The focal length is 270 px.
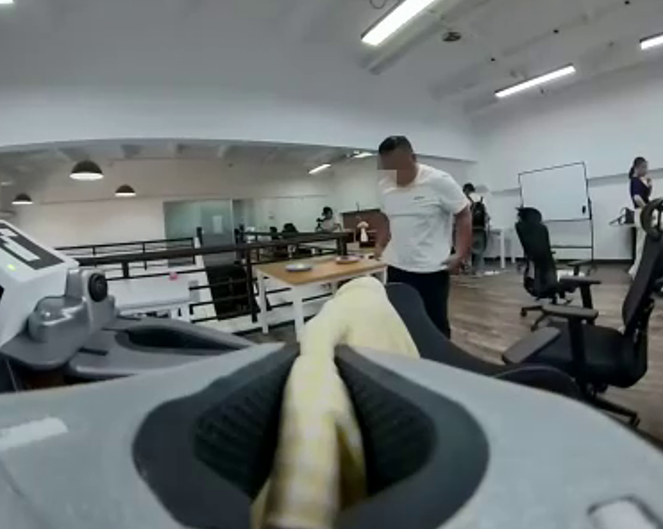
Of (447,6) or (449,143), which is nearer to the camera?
(447,6)

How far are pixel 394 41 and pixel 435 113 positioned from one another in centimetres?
201.0

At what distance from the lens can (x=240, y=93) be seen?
280.0cm

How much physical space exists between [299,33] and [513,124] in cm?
471.4

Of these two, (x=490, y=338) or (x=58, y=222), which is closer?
(x=490, y=338)

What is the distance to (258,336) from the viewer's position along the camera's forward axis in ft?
9.873

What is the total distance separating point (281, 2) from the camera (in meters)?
2.285

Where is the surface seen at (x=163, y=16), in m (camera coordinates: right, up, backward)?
(-2.057, 2.956, -2.074)

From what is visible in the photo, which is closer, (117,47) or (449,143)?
(117,47)

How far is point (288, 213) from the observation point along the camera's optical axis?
612.5 centimetres

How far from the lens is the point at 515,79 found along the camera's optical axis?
3894mm

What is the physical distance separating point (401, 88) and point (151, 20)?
13.609ft

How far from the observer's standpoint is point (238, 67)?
273.5 centimetres

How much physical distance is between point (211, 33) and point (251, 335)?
3.849 m

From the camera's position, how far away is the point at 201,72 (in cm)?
251.8

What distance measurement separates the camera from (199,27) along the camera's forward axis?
2388 millimetres

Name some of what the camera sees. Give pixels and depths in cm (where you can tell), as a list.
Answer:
- clothing (313, 451)
- person (422, 227): 157.2 cm

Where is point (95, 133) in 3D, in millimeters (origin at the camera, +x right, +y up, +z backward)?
(-2509, 1293, -2031)
